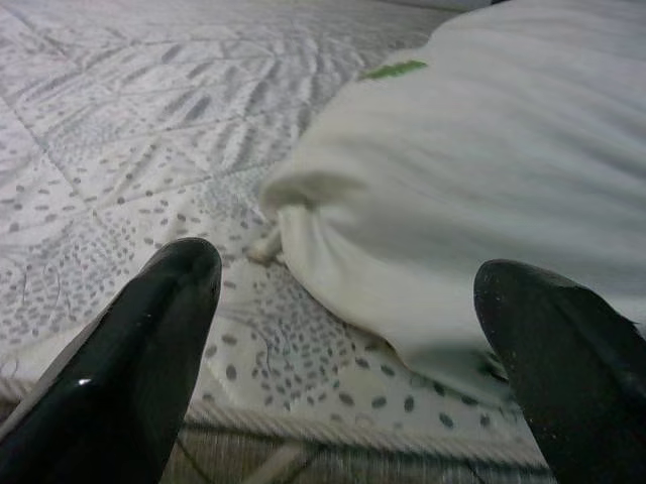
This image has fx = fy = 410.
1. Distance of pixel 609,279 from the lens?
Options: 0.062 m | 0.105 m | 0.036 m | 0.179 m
0.179 m
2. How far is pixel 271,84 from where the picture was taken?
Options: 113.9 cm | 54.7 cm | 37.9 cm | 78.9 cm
54.7 cm
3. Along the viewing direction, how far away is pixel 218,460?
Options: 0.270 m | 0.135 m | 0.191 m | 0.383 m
0.191 m
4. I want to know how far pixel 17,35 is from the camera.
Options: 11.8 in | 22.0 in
22.0 in
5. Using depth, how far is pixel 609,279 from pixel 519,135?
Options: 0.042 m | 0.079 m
0.079 m
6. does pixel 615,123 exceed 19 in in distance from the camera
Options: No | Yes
No
